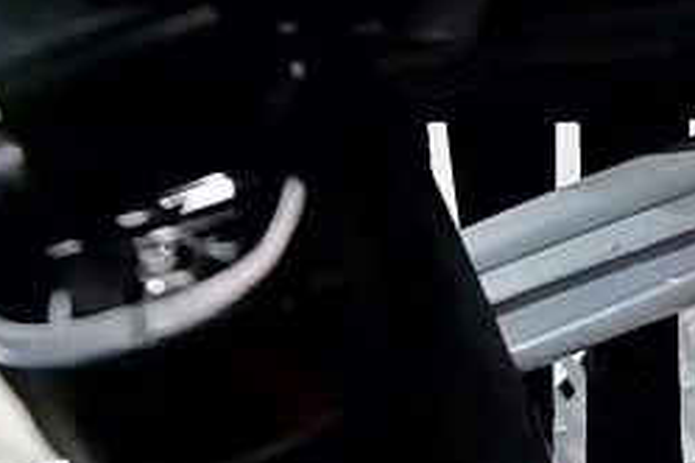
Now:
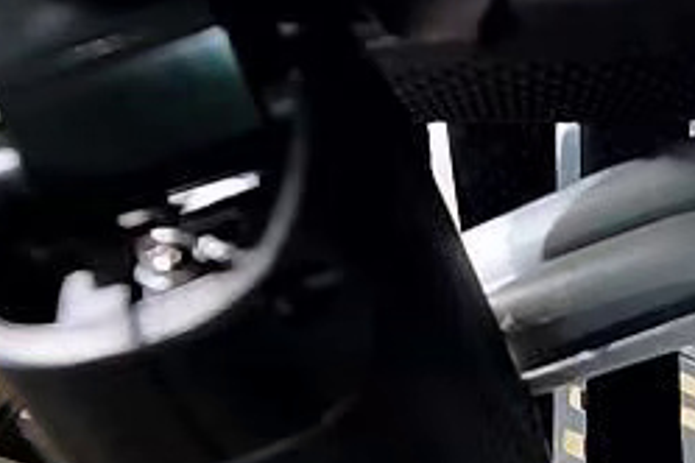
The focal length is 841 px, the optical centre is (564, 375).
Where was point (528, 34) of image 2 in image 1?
on the gripper
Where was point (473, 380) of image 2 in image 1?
on the gripper
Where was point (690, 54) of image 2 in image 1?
on the gripper
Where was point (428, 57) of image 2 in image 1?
on the gripper
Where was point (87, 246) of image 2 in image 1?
on the gripper
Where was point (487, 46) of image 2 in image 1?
on the gripper
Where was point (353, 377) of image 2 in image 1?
on the gripper
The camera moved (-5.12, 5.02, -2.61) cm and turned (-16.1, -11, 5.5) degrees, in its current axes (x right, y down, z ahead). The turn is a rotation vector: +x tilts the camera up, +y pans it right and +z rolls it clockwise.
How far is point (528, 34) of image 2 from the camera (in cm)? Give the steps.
Same point in image 1: it moves with the camera, so can't triangulate
Depth ≈ 5.9 cm
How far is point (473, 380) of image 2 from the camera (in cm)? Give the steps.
Same point in image 1: it moves with the camera, so can't triangulate
Depth ≈ 7.0 cm
